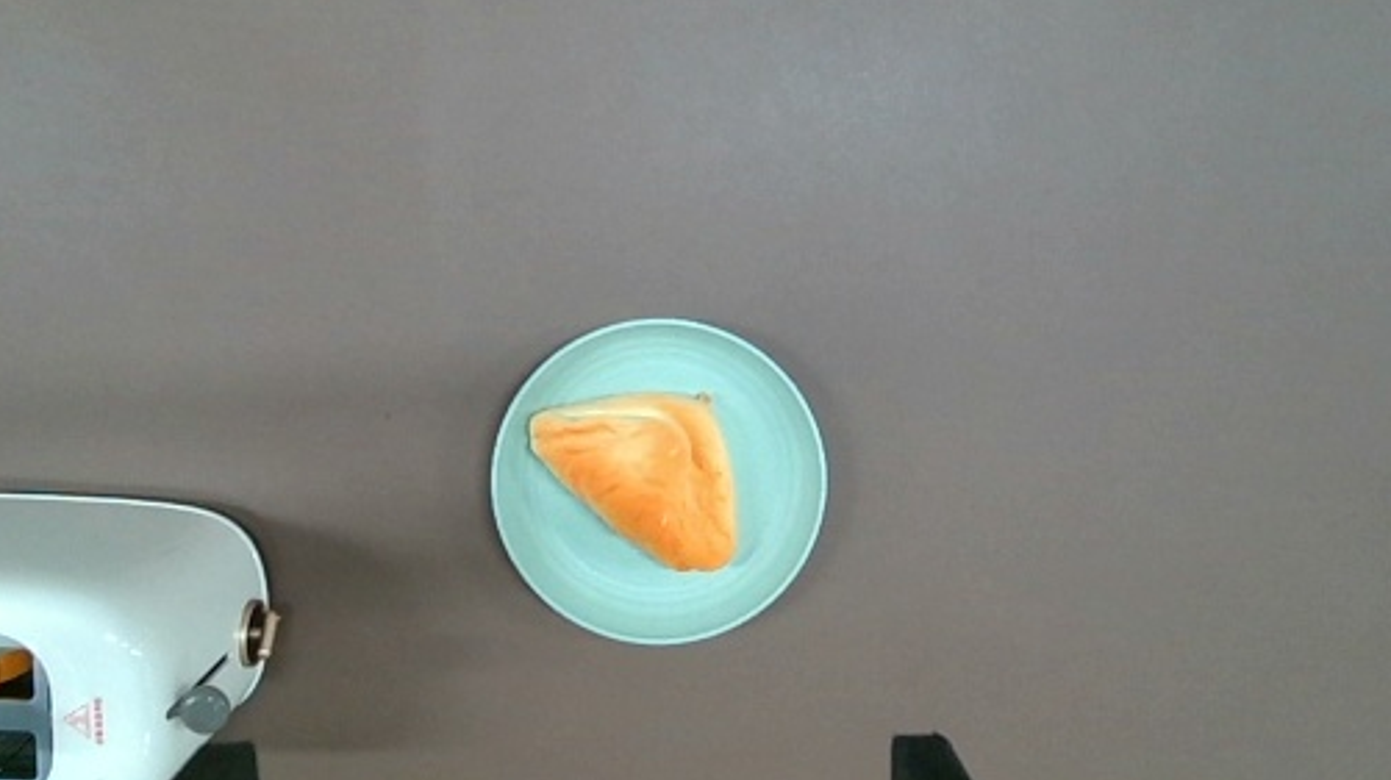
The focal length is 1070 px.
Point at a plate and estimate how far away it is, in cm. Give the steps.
Location: (784, 487)
Edge pixels: (490, 482), (828, 482)
Size in pixels = 828 - 490 = 338 px
True size ~ 20.4 cm
Distance = focal length * true size / size in pixels = 1070 * 20.4 / 338 = 64.6 cm
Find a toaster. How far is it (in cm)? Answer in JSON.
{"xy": [18, 614], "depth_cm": 50.4}
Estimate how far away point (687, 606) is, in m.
0.66
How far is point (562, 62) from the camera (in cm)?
62.6
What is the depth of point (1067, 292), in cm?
64.9
